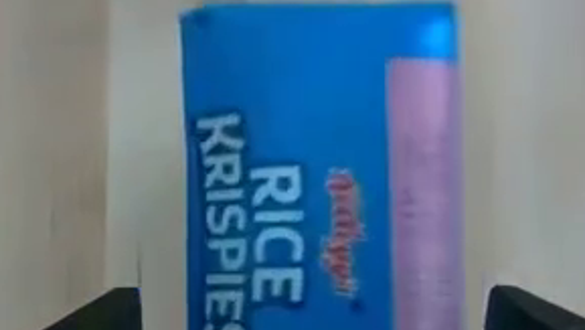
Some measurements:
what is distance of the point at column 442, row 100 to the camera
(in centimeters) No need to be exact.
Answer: 9
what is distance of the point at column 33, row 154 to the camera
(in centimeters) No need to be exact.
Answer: 22
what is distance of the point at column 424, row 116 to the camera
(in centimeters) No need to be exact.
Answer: 9
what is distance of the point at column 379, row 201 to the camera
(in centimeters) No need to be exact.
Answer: 9
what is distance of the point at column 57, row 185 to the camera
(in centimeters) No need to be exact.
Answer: 22
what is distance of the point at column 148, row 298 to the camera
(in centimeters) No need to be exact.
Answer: 21
